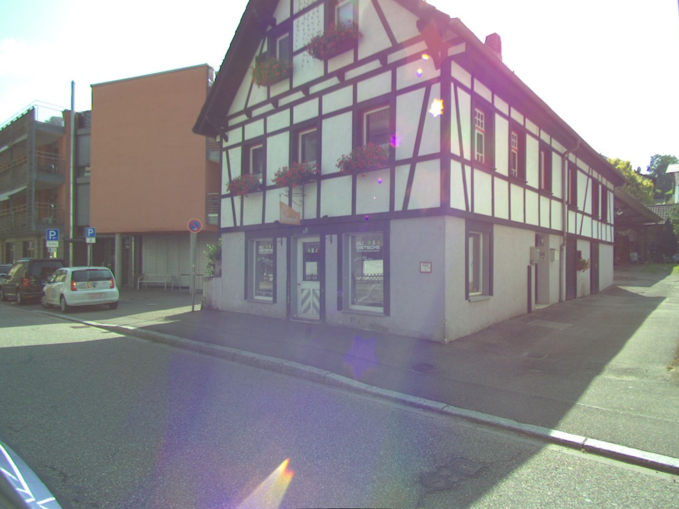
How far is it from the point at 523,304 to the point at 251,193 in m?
7.65

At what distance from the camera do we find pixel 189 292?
22432 mm

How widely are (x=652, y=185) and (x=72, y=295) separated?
75.2 metres

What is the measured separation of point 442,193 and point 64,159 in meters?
26.6

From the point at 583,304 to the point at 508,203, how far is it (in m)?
5.21

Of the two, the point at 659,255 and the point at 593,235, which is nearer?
the point at 593,235

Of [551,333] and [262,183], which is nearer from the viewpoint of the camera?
[551,333]

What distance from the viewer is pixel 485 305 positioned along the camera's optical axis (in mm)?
8870

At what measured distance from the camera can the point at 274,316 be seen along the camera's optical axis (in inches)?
432

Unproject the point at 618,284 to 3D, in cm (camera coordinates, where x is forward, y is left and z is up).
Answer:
(1921, -1283, -136)

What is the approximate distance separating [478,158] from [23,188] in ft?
92.5

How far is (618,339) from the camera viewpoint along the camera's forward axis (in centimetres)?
782

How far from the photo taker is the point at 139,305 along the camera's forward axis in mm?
16358

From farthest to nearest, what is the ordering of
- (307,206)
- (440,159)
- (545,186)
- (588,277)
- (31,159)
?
(31,159) > (588,277) > (545,186) > (307,206) > (440,159)

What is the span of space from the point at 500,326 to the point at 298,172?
559 cm

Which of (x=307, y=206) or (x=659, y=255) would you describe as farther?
(x=659, y=255)

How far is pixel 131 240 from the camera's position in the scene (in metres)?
24.6

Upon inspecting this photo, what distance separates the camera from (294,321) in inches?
408

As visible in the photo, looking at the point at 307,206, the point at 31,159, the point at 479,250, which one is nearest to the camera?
the point at 479,250

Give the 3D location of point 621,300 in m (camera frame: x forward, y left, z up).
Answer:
(13.80, -9.31, -1.46)

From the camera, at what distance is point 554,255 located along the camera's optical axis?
12.3 m

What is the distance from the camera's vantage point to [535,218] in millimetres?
11151

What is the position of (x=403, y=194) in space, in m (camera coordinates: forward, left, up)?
(8.17, -1.25, 1.12)
